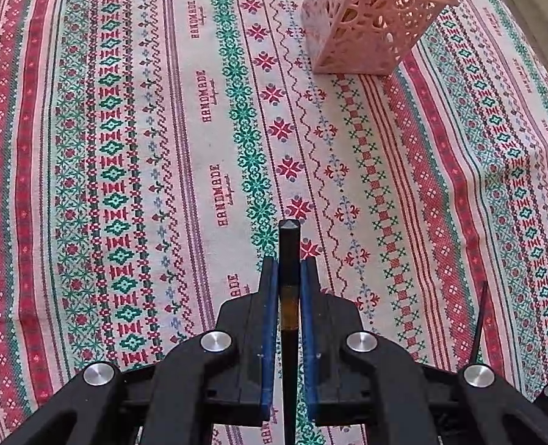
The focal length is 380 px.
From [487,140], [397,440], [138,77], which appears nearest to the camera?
[397,440]

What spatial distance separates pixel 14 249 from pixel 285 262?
19.6 centimetres

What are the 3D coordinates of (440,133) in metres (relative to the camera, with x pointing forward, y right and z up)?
(0.269, 0.131, 0.067)

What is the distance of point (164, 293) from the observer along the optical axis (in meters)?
0.218

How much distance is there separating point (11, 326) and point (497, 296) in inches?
13.41

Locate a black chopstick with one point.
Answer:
[288,326]

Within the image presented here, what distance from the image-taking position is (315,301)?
0.099 m

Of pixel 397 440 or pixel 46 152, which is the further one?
pixel 46 152

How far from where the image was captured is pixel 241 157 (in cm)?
24.3

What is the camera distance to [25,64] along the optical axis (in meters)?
0.228

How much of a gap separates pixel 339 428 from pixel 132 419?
0.184 m

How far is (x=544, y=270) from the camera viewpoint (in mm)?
256

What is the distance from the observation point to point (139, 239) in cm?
22.4

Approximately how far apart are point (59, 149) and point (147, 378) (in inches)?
8.10

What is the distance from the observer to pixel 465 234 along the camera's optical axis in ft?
0.833

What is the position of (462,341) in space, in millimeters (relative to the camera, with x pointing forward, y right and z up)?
(236, 132, -89)

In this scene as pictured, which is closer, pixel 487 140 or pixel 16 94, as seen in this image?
pixel 16 94

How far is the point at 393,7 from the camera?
0.628 feet
